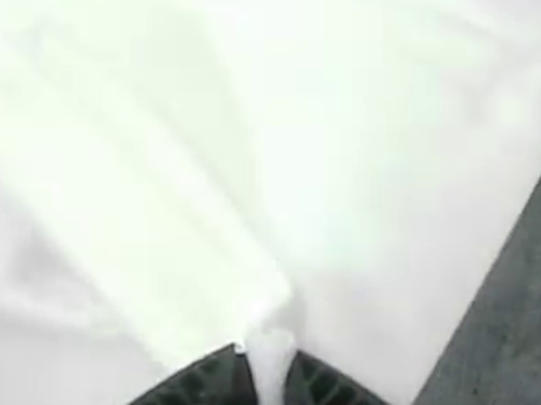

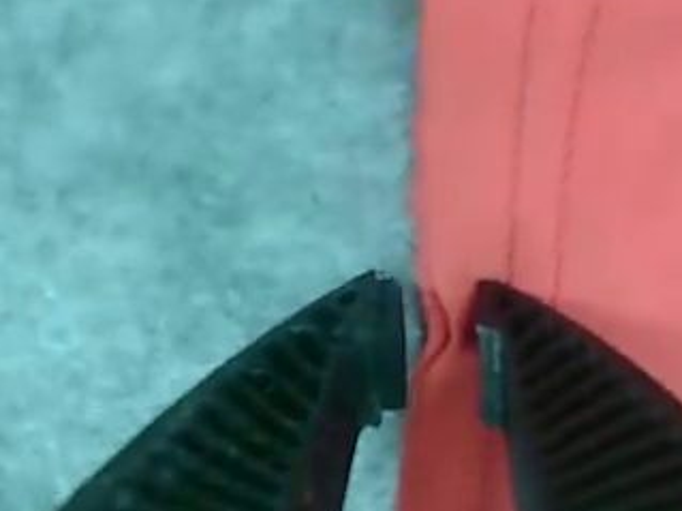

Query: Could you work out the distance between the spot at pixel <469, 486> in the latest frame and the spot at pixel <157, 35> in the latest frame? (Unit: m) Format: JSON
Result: {"value_m": 0.072}
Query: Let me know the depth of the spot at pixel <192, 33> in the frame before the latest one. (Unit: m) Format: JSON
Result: {"value_m": 0.182}
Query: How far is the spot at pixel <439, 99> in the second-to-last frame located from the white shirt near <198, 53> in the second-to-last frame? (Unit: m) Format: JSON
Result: {"value_m": 0.052}
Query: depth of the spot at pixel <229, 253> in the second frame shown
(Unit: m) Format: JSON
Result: {"value_m": 0.120}
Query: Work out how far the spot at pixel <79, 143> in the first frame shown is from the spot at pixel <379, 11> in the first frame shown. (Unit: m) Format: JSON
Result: {"value_m": 0.070}
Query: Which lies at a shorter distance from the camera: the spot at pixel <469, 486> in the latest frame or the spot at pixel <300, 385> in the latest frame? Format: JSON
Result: {"value": "spot at pixel <300, 385> in the latest frame"}
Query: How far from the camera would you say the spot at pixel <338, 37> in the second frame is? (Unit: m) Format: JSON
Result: {"value_m": 0.102}
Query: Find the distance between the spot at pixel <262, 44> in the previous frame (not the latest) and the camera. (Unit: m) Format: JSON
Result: {"value_m": 0.181}
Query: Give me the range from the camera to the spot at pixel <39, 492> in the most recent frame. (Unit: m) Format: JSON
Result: {"value_m": 0.149}
